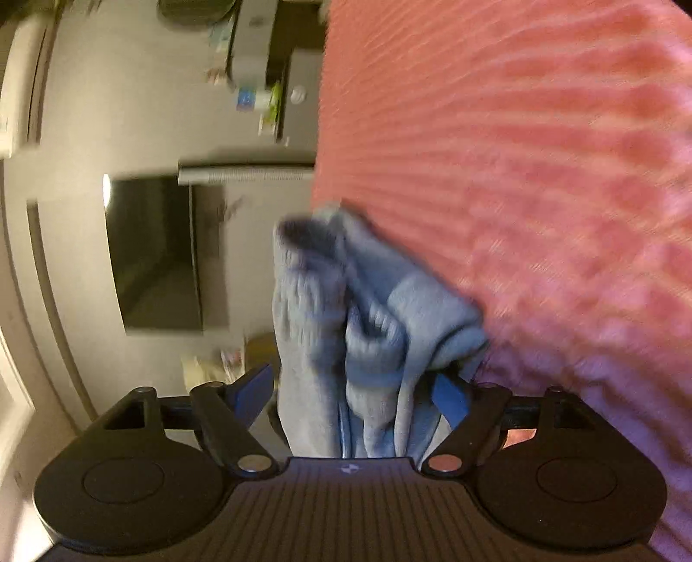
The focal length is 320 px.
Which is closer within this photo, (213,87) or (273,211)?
(213,87)

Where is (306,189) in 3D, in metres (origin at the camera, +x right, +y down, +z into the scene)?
(-0.273, -0.624, 1.830)

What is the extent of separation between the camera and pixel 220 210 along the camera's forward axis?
181.8cm

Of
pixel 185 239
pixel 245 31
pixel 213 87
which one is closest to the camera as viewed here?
pixel 245 31

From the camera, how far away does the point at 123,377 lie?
212.6 cm

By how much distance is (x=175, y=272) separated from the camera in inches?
72.38

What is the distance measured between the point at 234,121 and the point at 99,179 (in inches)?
38.16

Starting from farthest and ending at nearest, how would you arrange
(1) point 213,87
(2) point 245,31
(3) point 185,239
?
(3) point 185,239 → (1) point 213,87 → (2) point 245,31

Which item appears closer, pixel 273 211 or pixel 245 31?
pixel 245 31

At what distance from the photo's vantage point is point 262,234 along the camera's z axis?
1.911 metres

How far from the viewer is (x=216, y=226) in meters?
1.834

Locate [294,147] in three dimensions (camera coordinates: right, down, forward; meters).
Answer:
(-0.305, -0.770, 1.551)

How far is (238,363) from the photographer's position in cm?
194.4

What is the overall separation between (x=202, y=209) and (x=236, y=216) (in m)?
0.223

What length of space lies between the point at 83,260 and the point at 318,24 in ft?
6.807

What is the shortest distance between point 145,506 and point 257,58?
1.559 metres

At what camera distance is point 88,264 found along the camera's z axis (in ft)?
5.530

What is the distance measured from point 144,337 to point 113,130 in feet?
4.848

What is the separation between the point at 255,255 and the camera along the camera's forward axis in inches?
77.47

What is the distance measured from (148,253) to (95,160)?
73.8 centimetres

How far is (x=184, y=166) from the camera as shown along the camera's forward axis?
138.2cm

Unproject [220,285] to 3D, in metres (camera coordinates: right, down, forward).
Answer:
(-0.879, -0.058, 2.013)

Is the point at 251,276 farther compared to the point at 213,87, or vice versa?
the point at 251,276
